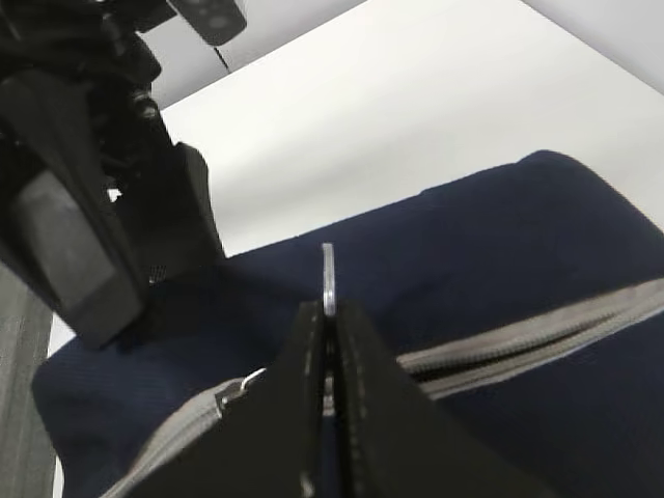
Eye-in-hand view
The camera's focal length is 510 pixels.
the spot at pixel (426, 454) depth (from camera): 6 cm
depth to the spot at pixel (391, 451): 6 cm
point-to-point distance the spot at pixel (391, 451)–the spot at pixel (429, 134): 48 cm
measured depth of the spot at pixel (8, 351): 170 cm
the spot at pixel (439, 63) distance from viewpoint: 59 cm
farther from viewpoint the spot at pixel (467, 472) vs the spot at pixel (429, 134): The spot at pixel (429, 134)
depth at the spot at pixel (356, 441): 7 cm
